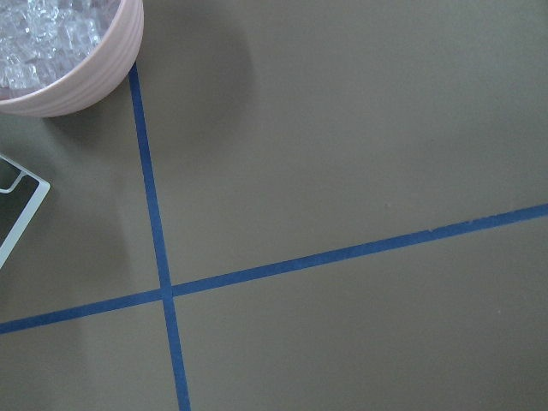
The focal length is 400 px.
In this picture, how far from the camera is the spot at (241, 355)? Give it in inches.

13.2 inches

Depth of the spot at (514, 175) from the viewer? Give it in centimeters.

33.4 centimeters

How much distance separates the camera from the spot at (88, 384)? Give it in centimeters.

34.5 centimeters

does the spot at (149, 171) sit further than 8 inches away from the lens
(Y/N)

Y

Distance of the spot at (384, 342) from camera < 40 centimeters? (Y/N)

Y

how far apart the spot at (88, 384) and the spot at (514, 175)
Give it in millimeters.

406 millimeters

